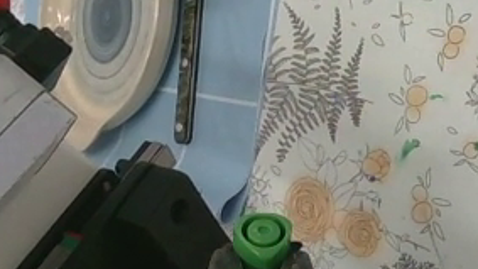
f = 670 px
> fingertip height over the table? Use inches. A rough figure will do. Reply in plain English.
The tips are 8 inches up.
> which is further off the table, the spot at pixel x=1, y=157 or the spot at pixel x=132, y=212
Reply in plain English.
The spot at pixel x=1, y=157 is higher.
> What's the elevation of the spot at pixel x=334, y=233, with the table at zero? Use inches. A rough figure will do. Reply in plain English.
It's 0 inches up.
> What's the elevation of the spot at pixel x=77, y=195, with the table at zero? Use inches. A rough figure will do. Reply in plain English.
Its height is 8 inches.
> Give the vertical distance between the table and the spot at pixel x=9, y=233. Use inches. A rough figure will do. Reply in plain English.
It's 9 inches up.
